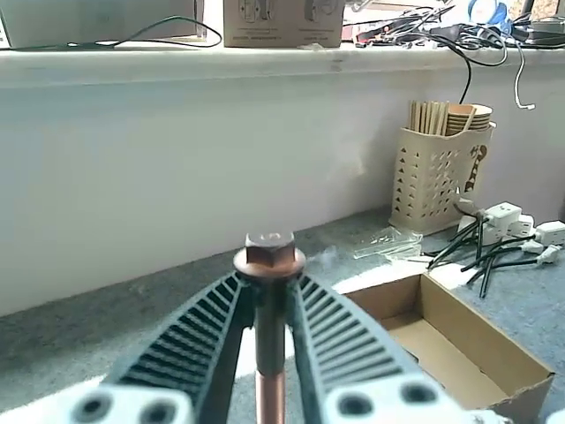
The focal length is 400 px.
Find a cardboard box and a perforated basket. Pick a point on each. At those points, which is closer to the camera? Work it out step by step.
Cardboard box: at (259, 24), depth: about 51.7 cm
Perforated basket: at (436, 165), depth: about 57.7 cm
Compare the depths: 51.7 < 57.7
Closer: cardboard box
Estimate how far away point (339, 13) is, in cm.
56.1
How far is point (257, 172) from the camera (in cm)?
55.2
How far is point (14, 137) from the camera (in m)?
0.389
